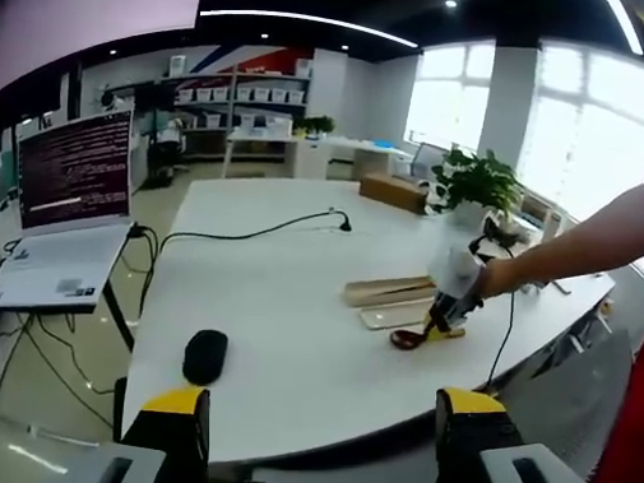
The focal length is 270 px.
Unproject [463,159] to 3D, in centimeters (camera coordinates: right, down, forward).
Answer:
(63.7, -38.9, 107.9)

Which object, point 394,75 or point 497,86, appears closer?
point 497,86

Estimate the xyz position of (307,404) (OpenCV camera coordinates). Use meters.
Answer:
(-0.022, 0.224, 0.325)

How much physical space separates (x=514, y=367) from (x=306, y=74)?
6179 mm

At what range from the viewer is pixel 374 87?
5.407 m

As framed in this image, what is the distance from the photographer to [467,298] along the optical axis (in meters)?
0.372

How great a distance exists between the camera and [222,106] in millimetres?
5030

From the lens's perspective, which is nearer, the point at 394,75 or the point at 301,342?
the point at 301,342

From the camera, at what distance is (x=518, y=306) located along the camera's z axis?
1.935 feet

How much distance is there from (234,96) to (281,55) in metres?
1.376

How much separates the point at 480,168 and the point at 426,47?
168.33 inches

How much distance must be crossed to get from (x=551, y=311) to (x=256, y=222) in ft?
3.187

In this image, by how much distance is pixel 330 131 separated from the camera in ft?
11.957

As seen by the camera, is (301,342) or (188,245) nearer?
(301,342)

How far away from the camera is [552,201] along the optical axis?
1.977 metres

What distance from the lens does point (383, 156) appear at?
3604 mm

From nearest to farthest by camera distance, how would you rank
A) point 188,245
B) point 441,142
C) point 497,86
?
point 188,245, point 497,86, point 441,142

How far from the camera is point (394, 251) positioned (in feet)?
2.530

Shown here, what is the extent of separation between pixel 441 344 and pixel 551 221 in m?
1.107

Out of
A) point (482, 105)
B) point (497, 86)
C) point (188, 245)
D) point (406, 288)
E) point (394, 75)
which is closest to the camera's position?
point (406, 288)

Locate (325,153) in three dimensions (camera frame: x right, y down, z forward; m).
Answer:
(0.039, -1.102, 3.264)

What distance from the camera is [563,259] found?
0.887ft

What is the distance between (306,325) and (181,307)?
244 millimetres
